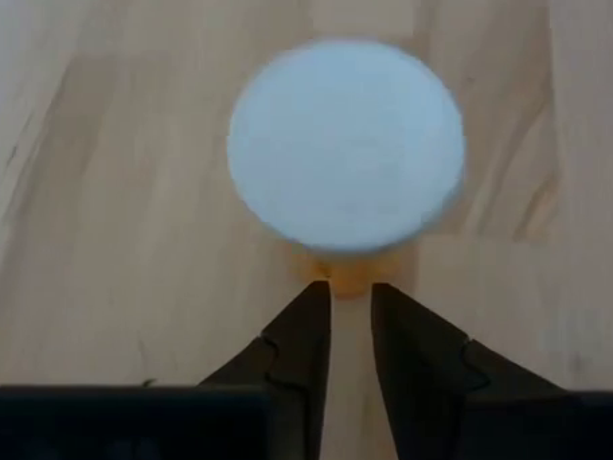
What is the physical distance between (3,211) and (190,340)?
84mm

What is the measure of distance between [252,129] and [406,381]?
0.055 metres

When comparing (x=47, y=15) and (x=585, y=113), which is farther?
(x=47, y=15)

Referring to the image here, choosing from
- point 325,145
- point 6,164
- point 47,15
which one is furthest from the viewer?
point 47,15

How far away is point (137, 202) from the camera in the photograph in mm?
155

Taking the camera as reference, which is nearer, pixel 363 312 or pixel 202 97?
pixel 363 312

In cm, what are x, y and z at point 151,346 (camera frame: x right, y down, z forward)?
(-5.0, 3.7, 14.0)

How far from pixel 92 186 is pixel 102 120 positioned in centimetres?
2.7

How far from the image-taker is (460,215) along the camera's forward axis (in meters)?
0.149

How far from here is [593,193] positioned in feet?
0.490

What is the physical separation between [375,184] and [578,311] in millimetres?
101

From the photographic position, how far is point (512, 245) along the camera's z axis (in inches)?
5.71

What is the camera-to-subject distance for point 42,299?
0.479 feet

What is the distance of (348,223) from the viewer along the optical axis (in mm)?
80

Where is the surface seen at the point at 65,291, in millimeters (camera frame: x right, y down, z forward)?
(-81, 21, 147)

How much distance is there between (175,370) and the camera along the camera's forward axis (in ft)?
0.452

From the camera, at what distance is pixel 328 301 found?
0.304 ft

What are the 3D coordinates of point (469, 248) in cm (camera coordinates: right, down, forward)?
(5.5, 0.6, 14.5)

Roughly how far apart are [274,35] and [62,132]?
90 mm

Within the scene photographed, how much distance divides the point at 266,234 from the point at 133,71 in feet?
0.285

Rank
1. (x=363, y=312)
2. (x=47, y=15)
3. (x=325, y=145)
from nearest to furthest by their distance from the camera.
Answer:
(x=325, y=145)
(x=363, y=312)
(x=47, y=15)

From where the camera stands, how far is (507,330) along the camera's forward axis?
0.137 meters
